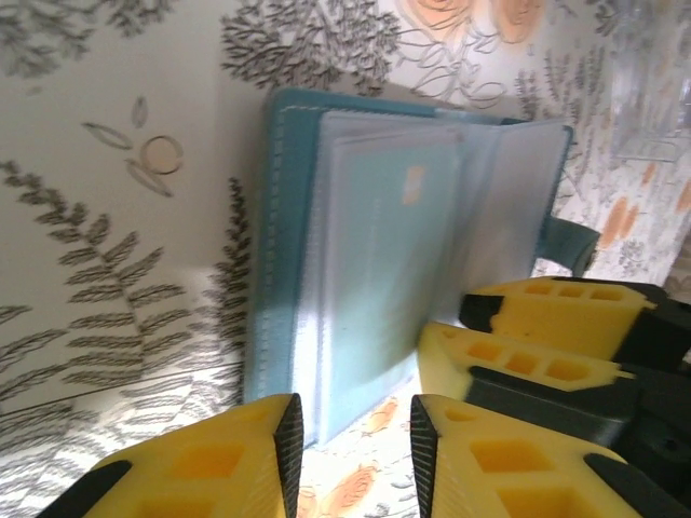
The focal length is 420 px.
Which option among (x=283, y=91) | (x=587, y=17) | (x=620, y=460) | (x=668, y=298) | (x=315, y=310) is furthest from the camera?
(x=587, y=17)

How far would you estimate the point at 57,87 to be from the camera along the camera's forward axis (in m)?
0.066

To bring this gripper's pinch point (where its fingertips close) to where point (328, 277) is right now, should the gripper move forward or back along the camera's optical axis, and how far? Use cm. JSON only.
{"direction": "forward", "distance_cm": 1.8}

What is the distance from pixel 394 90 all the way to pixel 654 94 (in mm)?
235

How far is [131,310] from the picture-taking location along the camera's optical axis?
8.7 centimetres

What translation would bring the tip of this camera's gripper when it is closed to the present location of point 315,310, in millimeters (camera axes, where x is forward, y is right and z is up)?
(19, -11, 21)

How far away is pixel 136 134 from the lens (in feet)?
0.248

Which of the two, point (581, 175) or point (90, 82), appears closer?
point (90, 82)

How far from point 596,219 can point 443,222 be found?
0.181 meters

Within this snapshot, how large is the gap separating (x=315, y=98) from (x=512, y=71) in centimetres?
9.0

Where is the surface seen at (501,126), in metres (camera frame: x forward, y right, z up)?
(0.150, 0.055, 0.048)

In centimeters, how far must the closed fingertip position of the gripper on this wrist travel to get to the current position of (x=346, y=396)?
4.5

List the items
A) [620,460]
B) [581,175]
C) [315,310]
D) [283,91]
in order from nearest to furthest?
[620,460] < [283,91] < [315,310] < [581,175]

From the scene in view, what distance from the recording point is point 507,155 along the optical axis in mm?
160

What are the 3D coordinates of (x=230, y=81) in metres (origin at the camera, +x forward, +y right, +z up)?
(0.084, -0.024, 0.036)

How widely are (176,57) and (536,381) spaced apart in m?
0.111

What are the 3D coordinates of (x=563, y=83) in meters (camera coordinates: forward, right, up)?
(0.175, 0.090, 0.074)

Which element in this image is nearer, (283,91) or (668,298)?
(283,91)

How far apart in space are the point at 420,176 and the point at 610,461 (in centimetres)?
8.5

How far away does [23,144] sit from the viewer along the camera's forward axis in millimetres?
66

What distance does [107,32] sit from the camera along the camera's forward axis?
68mm

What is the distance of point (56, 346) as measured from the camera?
0.262ft

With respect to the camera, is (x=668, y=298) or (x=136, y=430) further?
(x=668, y=298)

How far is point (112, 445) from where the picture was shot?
3.75 inches

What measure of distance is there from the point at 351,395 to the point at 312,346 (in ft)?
0.105

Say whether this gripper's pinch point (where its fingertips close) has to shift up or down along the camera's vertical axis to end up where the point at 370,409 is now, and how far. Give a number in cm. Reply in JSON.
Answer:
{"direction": "down", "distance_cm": 2.1}

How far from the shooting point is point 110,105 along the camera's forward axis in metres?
0.071
